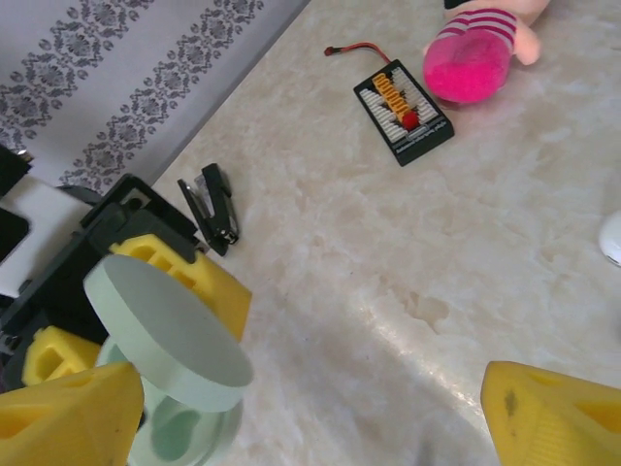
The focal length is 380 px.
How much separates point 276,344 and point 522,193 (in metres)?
0.28

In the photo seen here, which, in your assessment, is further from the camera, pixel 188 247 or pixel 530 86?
pixel 530 86

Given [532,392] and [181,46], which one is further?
[181,46]

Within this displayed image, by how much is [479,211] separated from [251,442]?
0.32m

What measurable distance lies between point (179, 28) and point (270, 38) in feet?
0.58

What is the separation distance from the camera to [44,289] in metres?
0.16

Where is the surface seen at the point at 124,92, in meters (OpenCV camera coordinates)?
(-0.306, -0.238, 0.623)

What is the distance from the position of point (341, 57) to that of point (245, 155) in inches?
8.06

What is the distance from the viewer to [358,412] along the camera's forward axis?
0.34m

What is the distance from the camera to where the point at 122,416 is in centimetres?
8.5

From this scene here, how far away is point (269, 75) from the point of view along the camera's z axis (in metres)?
0.64

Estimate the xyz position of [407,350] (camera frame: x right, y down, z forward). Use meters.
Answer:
(0.086, 0.101, 0.339)

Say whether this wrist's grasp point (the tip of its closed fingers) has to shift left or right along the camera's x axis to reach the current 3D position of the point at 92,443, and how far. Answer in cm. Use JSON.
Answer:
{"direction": "left", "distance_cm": 4.3}

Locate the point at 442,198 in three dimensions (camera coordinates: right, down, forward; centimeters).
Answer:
(13.4, -3.9, 38.6)

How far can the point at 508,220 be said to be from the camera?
0.34 m

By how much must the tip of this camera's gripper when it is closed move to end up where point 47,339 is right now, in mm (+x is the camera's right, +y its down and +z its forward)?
(-102, 4, 52)

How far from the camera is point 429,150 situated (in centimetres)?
41.8

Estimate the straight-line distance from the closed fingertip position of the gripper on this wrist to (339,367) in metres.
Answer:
0.28

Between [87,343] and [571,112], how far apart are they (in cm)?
42.7

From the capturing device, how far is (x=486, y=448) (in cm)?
28.0

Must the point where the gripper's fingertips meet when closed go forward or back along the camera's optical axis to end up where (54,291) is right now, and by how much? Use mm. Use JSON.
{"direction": "forward", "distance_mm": 71}

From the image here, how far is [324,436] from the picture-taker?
1.120 ft

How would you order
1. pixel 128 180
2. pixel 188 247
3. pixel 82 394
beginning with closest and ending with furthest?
pixel 82 394, pixel 188 247, pixel 128 180

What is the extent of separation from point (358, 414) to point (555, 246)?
22.1 cm

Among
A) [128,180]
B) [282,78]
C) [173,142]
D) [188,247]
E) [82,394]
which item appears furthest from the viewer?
[173,142]

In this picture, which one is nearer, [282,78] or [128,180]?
[128,180]

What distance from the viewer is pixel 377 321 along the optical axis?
364 mm
